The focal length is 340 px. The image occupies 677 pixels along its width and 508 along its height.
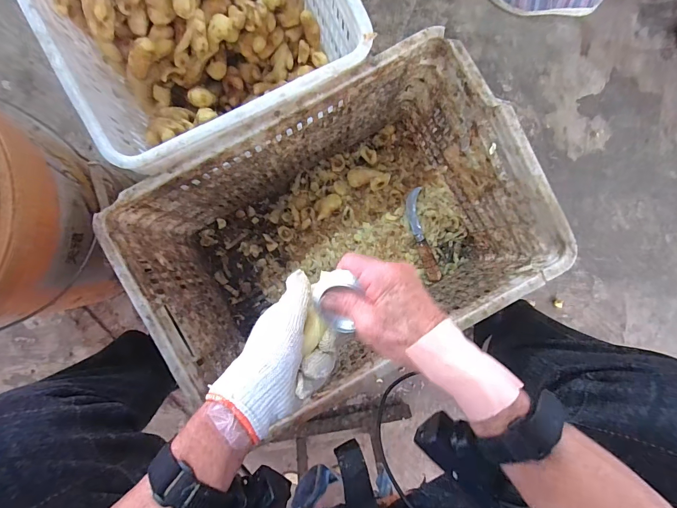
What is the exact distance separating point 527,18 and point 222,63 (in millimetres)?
630

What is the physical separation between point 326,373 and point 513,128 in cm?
37.6

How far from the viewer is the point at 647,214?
73.6 centimetres

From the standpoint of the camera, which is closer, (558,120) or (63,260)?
(63,260)

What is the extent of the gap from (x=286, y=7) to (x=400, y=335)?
0.553 metres

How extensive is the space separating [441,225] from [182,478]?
57.7 cm

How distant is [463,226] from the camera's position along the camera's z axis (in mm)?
685

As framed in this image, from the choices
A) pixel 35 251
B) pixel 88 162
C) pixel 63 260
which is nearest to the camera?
pixel 35 251

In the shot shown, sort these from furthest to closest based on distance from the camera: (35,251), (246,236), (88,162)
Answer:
1. (246,236)
2. (88,162)
3. (35,251)

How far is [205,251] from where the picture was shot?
0.695 m

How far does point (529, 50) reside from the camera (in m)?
0.728

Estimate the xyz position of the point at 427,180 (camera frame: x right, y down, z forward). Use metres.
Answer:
(0.172, -0.142, 0.664)

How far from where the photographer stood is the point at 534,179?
43.9 centimetres

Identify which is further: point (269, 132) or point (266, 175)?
point (266, 175)

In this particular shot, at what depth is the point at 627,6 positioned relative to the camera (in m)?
0.740

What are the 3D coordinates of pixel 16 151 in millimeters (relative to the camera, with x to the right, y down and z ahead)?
(-347, -110, 372)

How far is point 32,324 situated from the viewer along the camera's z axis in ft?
2.247

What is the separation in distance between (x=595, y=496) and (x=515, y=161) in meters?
0.368

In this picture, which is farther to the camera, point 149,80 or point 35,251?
point 149,80

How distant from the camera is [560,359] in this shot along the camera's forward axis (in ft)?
1.293

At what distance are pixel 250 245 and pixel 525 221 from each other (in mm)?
483

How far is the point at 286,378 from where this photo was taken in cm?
28.9

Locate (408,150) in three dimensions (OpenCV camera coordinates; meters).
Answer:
(0.140, -0.207, 0.687)
